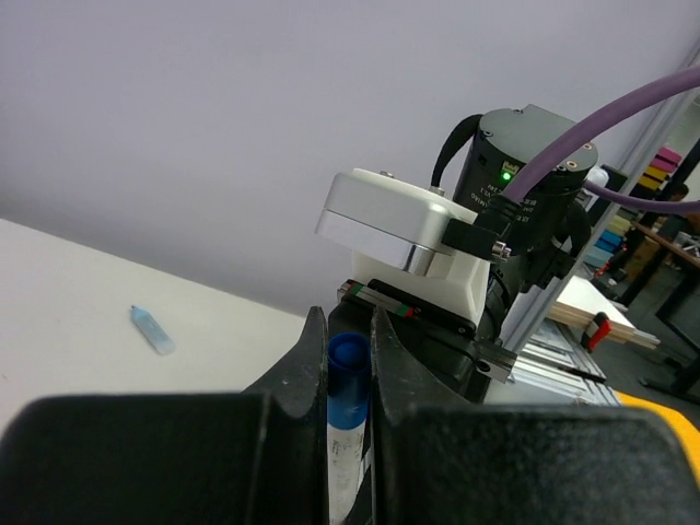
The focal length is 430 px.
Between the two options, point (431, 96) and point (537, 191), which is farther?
point (431, 96)

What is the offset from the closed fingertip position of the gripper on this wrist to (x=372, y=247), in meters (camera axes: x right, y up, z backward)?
(0.007, 0.024, 0.016)

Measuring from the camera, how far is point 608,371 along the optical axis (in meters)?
2.984

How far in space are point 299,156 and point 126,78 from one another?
0.288 metres

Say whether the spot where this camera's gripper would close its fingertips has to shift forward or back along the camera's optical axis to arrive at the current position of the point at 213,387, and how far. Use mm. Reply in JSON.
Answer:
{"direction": "forward", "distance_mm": 403}

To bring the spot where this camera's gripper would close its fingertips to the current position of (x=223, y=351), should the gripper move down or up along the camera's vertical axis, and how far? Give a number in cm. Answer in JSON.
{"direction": "down", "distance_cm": 10.7}

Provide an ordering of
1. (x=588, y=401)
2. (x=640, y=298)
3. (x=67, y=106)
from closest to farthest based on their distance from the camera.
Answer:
(x=67, y=106)
(x=588, y=401)
(x=640, y=298)

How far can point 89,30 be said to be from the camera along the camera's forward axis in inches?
24.62

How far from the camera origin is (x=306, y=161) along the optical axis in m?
0.710

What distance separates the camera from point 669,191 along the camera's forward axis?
158.72 inches

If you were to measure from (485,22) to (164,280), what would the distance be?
0.635 metres

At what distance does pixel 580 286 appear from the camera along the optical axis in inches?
49.05

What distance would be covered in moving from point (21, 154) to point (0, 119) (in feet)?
0.187

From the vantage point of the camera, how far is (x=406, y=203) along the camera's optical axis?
130mm

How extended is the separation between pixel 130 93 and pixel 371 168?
39.7 centimetres

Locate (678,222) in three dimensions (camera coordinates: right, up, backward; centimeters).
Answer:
(264.2, 34.3, -347.1)

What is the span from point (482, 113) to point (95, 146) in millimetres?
632

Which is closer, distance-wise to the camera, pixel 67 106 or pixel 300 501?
pixel 300 501

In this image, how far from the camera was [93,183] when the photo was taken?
73.0 centimetres

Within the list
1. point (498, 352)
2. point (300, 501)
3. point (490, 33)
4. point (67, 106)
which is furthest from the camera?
point (67, 106)

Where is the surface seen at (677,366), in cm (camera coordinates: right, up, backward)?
(266.5, -85.1, -351.3)

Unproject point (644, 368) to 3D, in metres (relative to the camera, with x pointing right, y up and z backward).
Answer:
(2.240, -0.805, -3.291)

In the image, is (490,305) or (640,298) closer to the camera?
(490,305)

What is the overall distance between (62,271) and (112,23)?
37.4 centimetres

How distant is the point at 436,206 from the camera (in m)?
0.128

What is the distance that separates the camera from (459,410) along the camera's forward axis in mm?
34

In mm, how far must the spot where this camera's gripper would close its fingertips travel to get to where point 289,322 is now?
603
